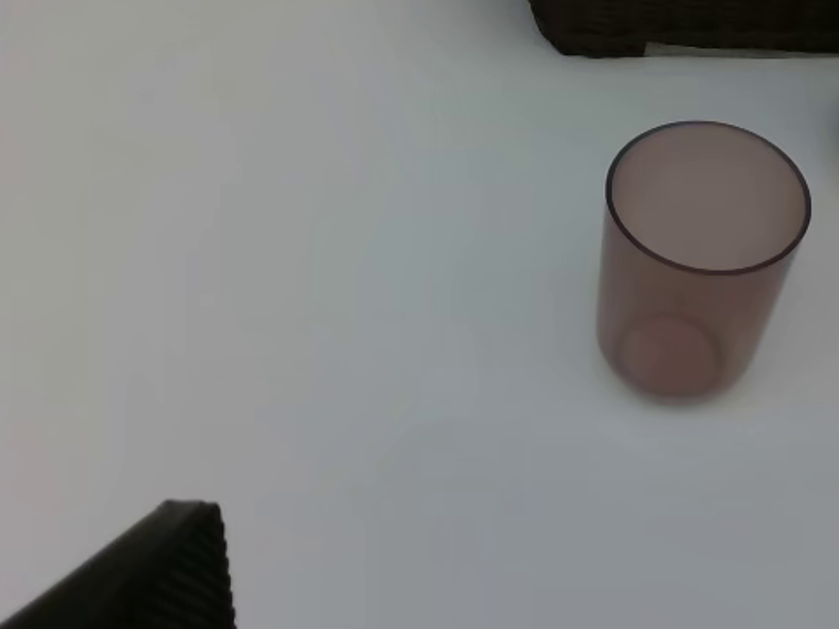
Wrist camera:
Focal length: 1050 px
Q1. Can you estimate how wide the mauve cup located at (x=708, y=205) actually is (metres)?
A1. Approximately 0.061 m.

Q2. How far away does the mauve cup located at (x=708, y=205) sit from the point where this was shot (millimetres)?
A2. It's 368 mm away.

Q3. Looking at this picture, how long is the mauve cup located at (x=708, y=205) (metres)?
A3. 0.104 m end to end.

